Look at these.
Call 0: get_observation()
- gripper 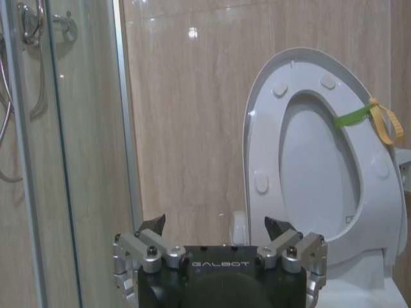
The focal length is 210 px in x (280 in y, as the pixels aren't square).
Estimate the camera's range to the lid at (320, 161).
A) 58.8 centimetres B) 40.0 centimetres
A
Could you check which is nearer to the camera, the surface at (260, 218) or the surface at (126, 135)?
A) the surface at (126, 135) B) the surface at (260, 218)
B
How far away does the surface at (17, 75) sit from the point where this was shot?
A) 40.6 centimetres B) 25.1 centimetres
A
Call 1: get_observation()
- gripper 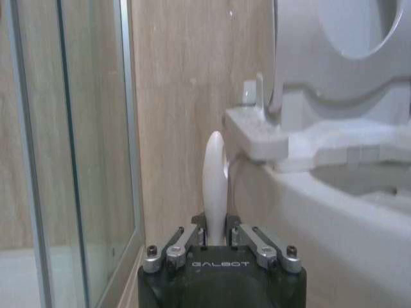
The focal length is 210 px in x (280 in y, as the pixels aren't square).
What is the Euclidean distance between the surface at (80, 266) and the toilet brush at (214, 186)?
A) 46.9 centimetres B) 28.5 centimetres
A
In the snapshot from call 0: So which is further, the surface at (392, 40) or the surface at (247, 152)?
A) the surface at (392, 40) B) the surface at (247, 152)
A
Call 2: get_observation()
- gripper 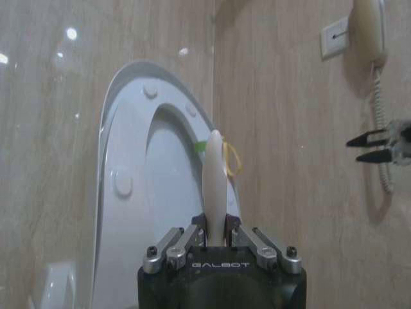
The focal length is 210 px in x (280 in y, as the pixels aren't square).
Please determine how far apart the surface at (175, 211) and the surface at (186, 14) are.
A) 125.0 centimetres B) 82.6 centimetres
B
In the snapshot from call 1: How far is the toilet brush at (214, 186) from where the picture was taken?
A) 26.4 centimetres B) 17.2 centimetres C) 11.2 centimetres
B
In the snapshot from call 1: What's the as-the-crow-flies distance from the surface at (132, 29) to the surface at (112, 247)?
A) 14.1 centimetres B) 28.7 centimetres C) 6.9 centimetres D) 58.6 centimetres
D
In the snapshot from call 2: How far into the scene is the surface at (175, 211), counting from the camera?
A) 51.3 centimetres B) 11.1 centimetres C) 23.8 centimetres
A
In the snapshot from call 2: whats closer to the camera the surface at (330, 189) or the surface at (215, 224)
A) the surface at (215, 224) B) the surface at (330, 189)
A
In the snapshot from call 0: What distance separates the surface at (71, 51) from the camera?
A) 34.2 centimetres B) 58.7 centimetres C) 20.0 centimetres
B
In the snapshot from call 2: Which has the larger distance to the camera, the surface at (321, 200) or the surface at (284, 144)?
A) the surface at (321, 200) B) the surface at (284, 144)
B
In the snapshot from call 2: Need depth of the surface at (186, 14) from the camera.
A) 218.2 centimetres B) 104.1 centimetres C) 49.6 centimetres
B
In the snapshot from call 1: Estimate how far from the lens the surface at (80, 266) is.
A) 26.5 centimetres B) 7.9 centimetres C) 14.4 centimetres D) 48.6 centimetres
D
